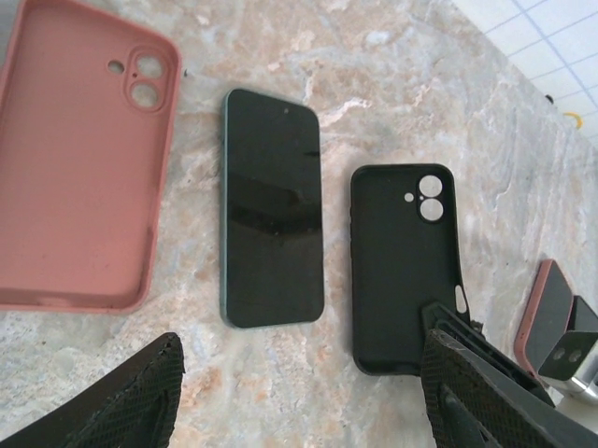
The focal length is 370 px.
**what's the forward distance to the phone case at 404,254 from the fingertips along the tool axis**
157 millimetres

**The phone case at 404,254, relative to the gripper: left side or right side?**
right

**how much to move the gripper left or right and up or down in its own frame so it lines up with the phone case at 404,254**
75 millimetres to the right, 68 millimetres down

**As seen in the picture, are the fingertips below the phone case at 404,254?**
yes

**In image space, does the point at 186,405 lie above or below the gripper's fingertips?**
below

